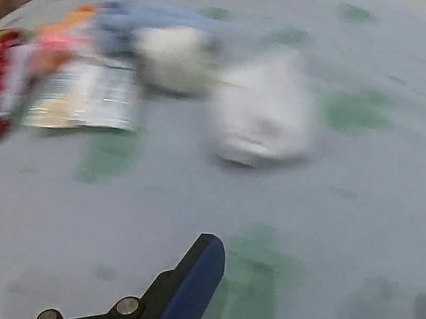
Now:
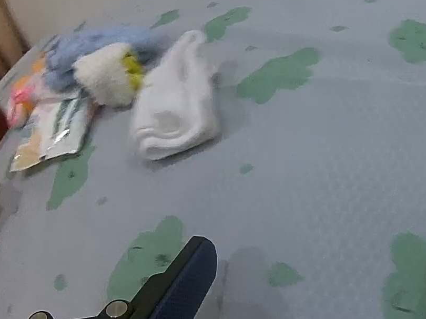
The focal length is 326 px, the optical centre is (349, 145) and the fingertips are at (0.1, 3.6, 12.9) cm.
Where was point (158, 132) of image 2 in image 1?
[246, 136]
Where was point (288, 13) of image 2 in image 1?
[348, 51]
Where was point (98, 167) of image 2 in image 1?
[155, 152]
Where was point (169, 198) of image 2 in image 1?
[256, 205]
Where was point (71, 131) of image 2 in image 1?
[116, 102]
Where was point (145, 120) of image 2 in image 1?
[235, 120]
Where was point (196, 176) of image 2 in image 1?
[288, 190]
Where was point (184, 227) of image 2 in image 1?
[276, 237]
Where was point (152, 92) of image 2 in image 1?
[247, 96]
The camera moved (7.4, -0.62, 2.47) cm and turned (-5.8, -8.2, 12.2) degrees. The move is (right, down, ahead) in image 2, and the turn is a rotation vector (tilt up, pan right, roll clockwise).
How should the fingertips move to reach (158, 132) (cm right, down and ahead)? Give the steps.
Same point in image 1: (246, 136)
Lens distortion: too large to triangulate
Estimated depth: about 15.0 cm
Right of the camera: about -10.0 cm
Down from the camera: about -0.7 cm
From the fingertips = (right, down, depth) - fingertips = (-10.0, -0.7, 15.0) - (0.1, 3.6, 12.9) = (-10.1, -4.3, 2.1) cm
If I closed now, would that point be between the fingertips? no
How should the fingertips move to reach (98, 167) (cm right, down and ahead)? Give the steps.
Same point in image 1: (155, 152)
Lens distortion: too large to triangulate
Estimated depth: about 16.8 cm
Right of the camera: about -16.7 cm
Down from the camera: about 1.5 cm
From the fingertips = (right, down, depth) - fingertips = (-16.7, 1.5, 16.8) - (0.1, 3.6, 12.9) = (-16.8, -2.1, 3.9) cm
If I closed now, would that point be between the fingertips? no
